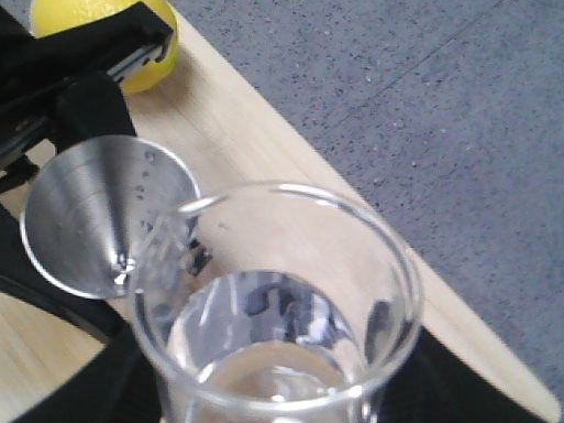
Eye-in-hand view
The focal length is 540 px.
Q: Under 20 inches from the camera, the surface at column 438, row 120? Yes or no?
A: Yes.
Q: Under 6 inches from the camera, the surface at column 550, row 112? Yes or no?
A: No.
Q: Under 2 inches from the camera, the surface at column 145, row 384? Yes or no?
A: No.
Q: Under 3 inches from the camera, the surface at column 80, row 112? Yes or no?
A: No.
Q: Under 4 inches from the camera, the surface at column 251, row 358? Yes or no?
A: No.
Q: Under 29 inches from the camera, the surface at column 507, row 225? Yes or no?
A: Yes.
